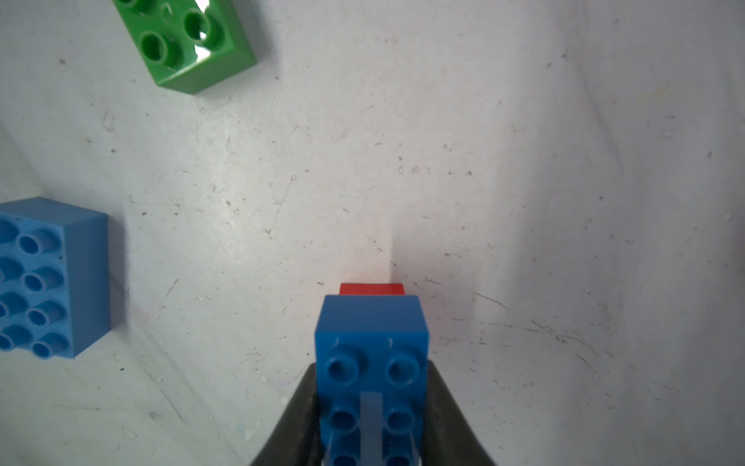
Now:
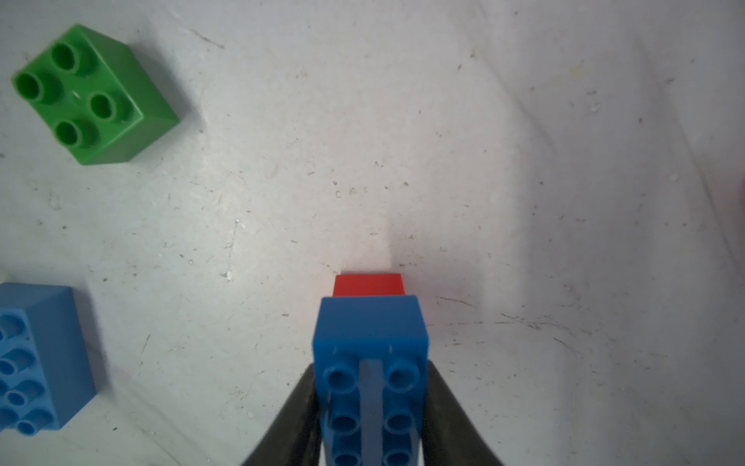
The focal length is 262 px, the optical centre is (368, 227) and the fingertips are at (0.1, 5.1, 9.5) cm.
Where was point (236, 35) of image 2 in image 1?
out of view
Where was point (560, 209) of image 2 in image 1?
[612, 227]
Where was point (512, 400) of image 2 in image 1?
[522, 408]
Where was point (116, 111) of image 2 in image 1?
[210, 34]
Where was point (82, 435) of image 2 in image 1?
[87, 370]
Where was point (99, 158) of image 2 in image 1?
[172, 83]
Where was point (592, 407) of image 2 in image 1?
[597, 427]
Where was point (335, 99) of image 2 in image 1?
[419, 72]
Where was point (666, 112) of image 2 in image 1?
[737, 150]
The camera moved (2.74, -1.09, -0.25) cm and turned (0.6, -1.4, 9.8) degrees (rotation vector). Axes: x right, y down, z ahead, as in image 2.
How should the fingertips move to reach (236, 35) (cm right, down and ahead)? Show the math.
Same point in image 1: out of view, so can't triangulate
Depth ~ 10.4 cm
Right of the camera ~ -5.3 cm
Down from the camera ~ -7.1 cm
From the fingertips = (right, down, depth) - fingertips = (-5.3, -7.1, 10.4) - (0.1, 5.1, 9.5) = (-5.4, -12.2, 0.9) cm
Between the fingers? no
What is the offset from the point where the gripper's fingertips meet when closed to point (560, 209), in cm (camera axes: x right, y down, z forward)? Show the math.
Same point in image 1: (612, 227)
Lens distortion: small
Corrected for the turn = (612, 227) rotated by (-0.6, 1.4, -9.8) degrees = (621, 187)
Disparity in x = 621 - 560 = 61 px
Pixels from centre = 621 - 368 = 253 px
Depth = (focal length * move right - pixels from centre * move ahead) / disparity = (262 * 2.74 - 253 * (-0.25)) / 61 = (717.88 - (-63.25)) / 61 = 781.13 / 61 = 12.8 cm
Right of the camera = (x - centre x) * depth / focal length = (560 - 368) * 12.8 / 262 = 9.4 cm
Down from the camera = (y - centre y) * depth / focal length = (209 - 227) * 12.8 / 262 = -0.9 cm
From the fingertips = (right, down, depth) - fingertips = (9.4, -0.9, 12.8) - (0.1, 5.1, 9.5) = (9.3, -6.0, 3.3) cm
Between the fingers? no
